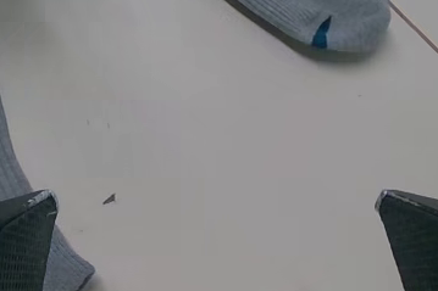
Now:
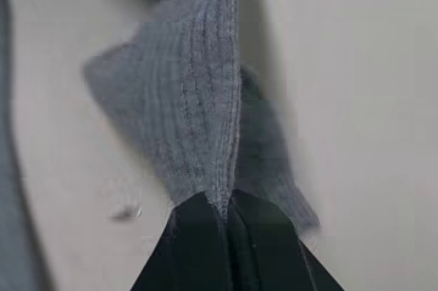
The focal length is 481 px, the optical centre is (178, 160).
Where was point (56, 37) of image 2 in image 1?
[34, 96]
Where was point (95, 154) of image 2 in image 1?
[79, 165]
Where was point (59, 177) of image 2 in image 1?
[56, 182]
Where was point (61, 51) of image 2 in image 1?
[40, 105]
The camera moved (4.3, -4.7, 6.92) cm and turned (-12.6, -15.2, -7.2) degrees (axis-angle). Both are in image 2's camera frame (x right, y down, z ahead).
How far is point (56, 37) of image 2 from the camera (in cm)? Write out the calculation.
In image 1: (34, 96)
Lens distortion: small
With the camera's turn undone = (34, 96) rotated by (12.6, 15.2, 7.2) degrees = (177, -22)
Parallax in x = 177 - 56 = 121 px
Pixels from centre = 177 - 178 = -1 px
Depth = (focal length * move right - pixels from centre * move ahead) / parallax = (481 * 4.3 - (-1) * 6.92) / 121 = (2068.3 - (-6.92)) / 121 = 2075.22 / 121 = 17.2 cm
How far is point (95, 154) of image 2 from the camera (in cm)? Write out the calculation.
In image 1: (79, 165)
Lens distortion: small
With the camera's turn undone = (79, 165) rotated by (12.6, 15.2, 7.2) degrees = (214, 54)
Parallax in x = 214 - 95 = 119 px
Pixels from centre = 214 - 178 = 36 px
Depth = (focal length * move right - pixels from centre * move ahead) / parallax = (481 * 4.3 - 36 * 6.92) / 119 = (2068.3 - 249.12) / 119 = 1819.18 / 119 = 15.3 cm
